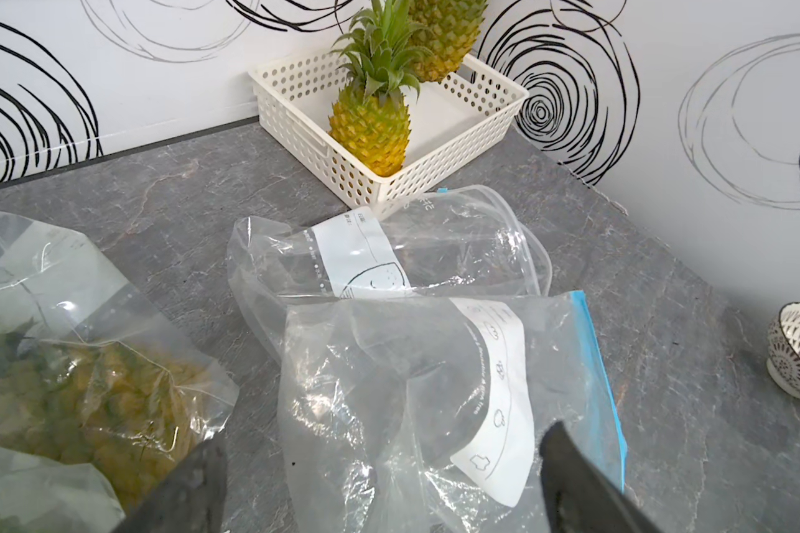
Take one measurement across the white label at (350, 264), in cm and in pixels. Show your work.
True size ≈ 7.1 cm
Edges: (327, 274), (391, 248)
Size in pixels = √((391 − 327)² + (274 − 248)²) = 69 px
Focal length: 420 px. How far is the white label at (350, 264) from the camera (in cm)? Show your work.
Distance from the camera = focal length × true size / size in pixels = 420 × 7.1 / 69 = 43.2 cm
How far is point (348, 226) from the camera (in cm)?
43.5
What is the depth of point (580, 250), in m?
0.557
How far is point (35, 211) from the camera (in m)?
0.443
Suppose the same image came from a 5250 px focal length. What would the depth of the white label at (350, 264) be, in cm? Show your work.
Distance from the camera = focal length × true size / size in pixels = 5250 × 7.1 / 69 = 540.2 cm
